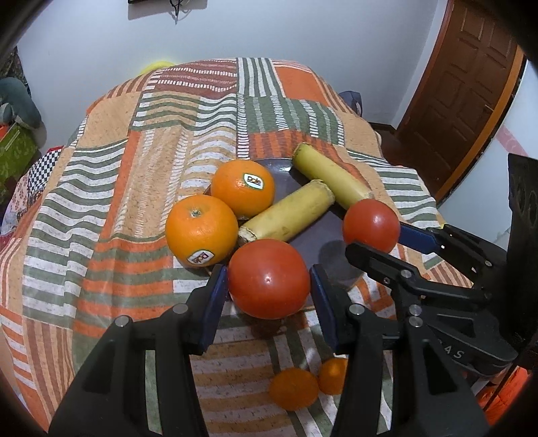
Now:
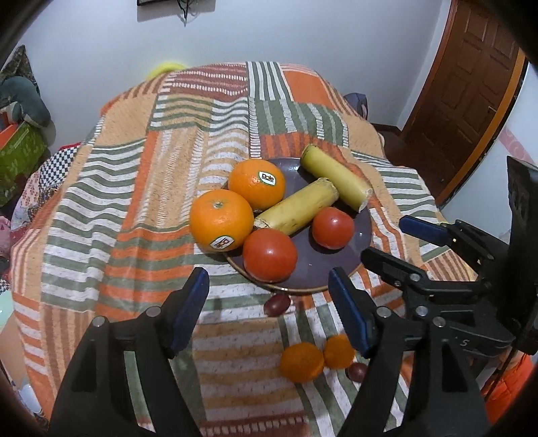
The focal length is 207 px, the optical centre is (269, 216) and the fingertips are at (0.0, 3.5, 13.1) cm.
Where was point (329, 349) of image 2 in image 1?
[324, 374]
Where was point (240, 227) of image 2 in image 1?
[221, 239]
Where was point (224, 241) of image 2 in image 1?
[202, 256]
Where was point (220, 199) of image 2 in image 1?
[198, 207]
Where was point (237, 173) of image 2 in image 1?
[221, 176]
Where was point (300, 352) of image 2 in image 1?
[293, 379]
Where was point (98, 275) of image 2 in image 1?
[75, 290]
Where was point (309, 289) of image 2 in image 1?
[303, 307]
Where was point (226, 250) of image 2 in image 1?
[206, 265]
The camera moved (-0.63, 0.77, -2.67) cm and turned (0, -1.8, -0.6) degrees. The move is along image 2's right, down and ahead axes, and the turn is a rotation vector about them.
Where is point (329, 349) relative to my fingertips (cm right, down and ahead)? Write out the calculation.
Same point in image 1: (324, 374)
Lens distortion: too large to triangulate
Estimated depth ≈ 14.4 cm
Right of the camera ≈ 5.0 cm
Down from the camera ≈ 11.3 cm
Offset = (right, down, depth) − fingertips = (5.0, 11.3, 14.4) − (0.0, 3.5, 13.1) = (5.0, 7.8, 1.3) cm
If I closed now, would that point be between the fingertips? no
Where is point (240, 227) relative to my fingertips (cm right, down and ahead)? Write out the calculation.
Same point in image 1: (221, 239)
Lens distortion: too large to triangulate
Estimated depth ≈ 18.3 cm
Right of the camera = (x − centre x) × depth / focal length = (240 − 269) × 18.3 / 207 = -2.6 cm
Down from the camera = (y − centre y) × depth / focal length = (227 − 216) × 18.3 / 207 = 1.0 cm
Offset = (right, down, depth) − fingertips = (-2.6, 1.0, 18.3) − (0.0, 3.5, 13.1) = (-2.6, -2.5, 5.2) cm
If I closed now, would that point be between the fingertips? no
